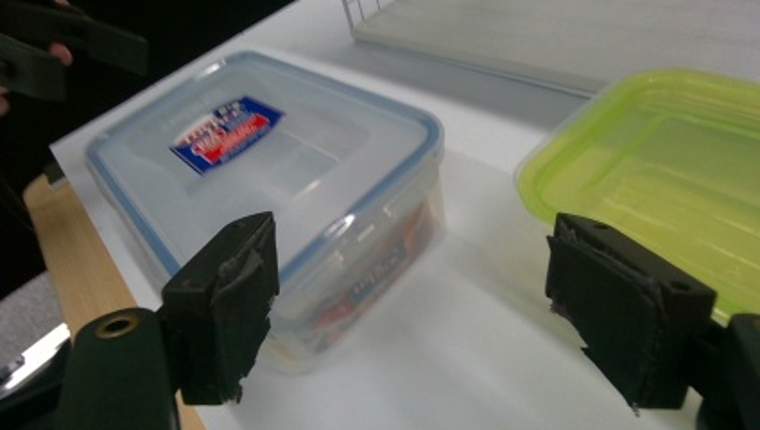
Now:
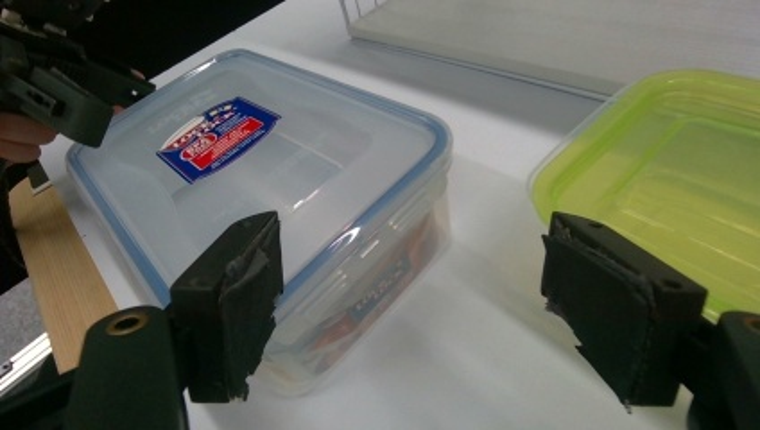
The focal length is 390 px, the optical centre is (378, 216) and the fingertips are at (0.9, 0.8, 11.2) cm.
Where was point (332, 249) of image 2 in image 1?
[330, 235]
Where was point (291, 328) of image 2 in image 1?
[292, 303]
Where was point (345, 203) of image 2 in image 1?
[341, 193]
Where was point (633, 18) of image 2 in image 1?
[625, 20]
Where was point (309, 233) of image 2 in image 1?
[307, 221]
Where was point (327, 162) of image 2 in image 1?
[325, 156]
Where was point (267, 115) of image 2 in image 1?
[273, 113]
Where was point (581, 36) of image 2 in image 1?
[574, 37]
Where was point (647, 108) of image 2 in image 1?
[630, 105]
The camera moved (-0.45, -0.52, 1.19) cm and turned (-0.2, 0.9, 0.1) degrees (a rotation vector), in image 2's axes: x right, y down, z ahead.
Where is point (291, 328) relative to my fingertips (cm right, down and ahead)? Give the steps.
Match in image 1: (292, 303)
Lens distortion: small
Corrected for the turn = (292, 303) rotated by (0.2, -0.9, -0.1) degrees = (286, 302)
Parallax in y = 302 − 328 = -26 px
Pixels from centre = 302 − 216 = 86 px
Depth = (focal length × move down − pixels from centre × move ahead) ÷ parallax = (390 × (-0.52) − 86 × 1.19) ÷ (-26) = (-202.8 − 102.34) ÷ (-26) = -305.14 ÷ (-26) = 11.7 cm
Right of the camera = (x − centre x) × depth ÷ focal length = (291 − 378) × 11.7 ÷ 390 = -2.6 cm
Down from the camera = (y − centre y) × depth ÷ focal length = (328 − 216) × 11.7 ÷ 390 = 3.4 cm
Offset = (right, down, depth) − fingertips = (-2.6, 3.4, 11.7) − (0.9, 0.8, 11.2) = (-3.5, 2.6, 0.5) cm
Between the fingers? no
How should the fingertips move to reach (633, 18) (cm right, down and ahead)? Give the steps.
Match in image 1: (625, 20)
Lens distortion: small, but there's too little parallax to triangulate reliably
Depth by eye ≈ 26.4 cm
Right of the camera ≈ 17.5 cm
Down from the camera ≈ -13.5 cm
Offset = (right, down, depth) − fingertips = (17.5, -13.5, 26.4) − (0.9, 0.8, 11.2) = (16.6, -14.3, 15.2) cm
Between the fingers? no
